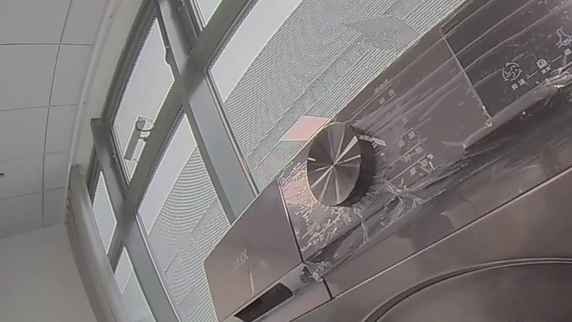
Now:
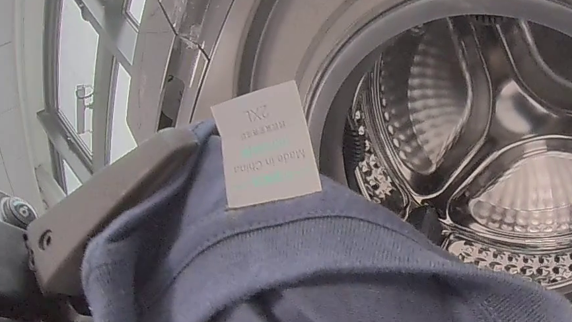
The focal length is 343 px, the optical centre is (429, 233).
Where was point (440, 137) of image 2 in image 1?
out of view
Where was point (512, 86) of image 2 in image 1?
out of view
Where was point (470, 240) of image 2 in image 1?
out of view
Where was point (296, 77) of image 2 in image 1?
out of view
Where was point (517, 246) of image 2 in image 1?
out of view
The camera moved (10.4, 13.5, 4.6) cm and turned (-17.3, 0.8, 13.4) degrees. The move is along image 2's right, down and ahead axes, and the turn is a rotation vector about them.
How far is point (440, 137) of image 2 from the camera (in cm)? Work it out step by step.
In image 1: out of view, so can't triangulate
Estimated depth ≈ 54.9 cm
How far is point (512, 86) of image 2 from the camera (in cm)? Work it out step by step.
In image 1: out of view, so can't triangulate
Estimated depth ≈ 45.0 cm
